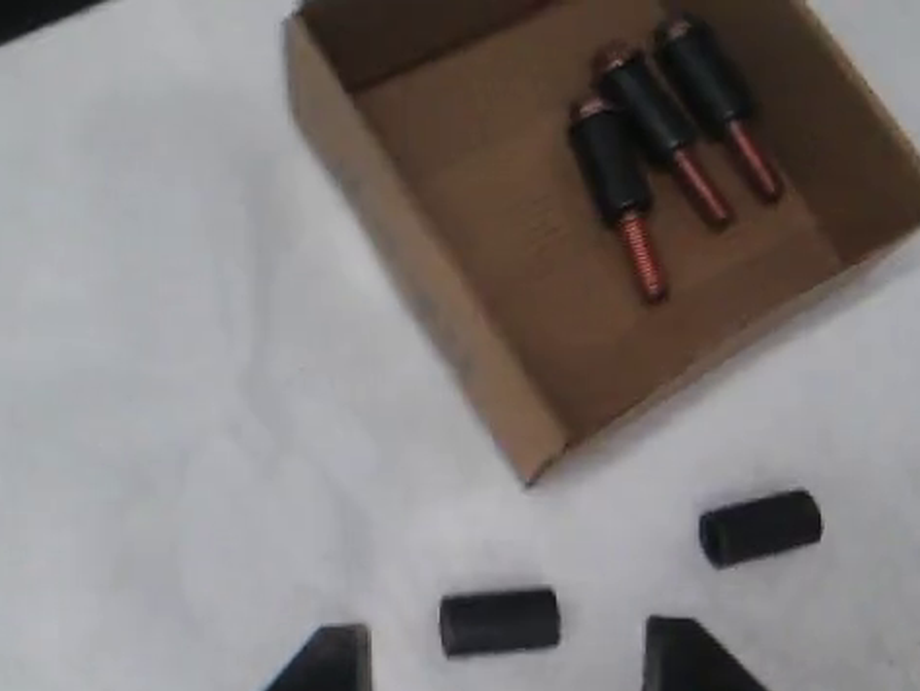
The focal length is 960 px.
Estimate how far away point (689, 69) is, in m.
0.315
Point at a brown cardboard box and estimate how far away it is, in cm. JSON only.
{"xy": [426, 242], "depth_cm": 24.3}
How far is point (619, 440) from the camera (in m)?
0.293
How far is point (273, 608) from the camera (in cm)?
26.8
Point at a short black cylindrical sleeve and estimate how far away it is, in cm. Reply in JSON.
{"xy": [498, 623], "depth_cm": 26.3}
